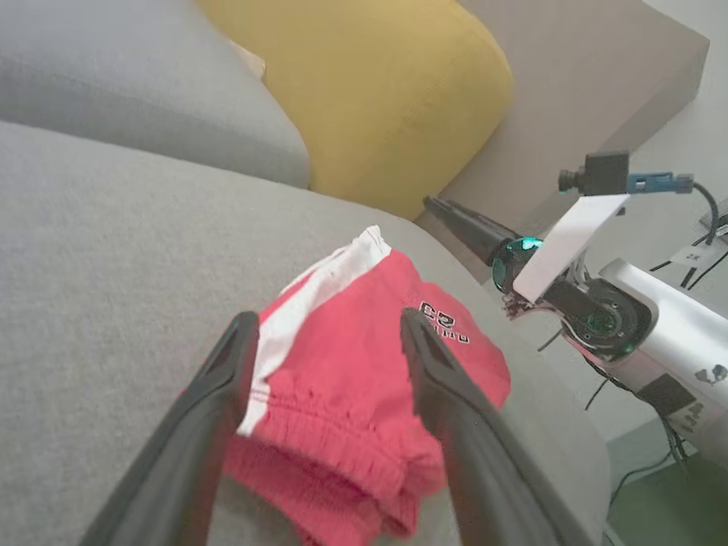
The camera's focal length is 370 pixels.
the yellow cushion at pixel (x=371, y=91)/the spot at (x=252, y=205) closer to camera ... spot at (x=252, y=205)
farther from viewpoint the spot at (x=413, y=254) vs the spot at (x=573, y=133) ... spot at (x=573, y=133)
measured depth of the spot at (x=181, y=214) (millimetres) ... 246
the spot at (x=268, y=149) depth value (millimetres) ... 605
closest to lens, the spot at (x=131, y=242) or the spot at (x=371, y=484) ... spot at (x=371, y=484)
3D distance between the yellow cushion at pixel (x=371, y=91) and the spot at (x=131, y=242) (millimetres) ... 605
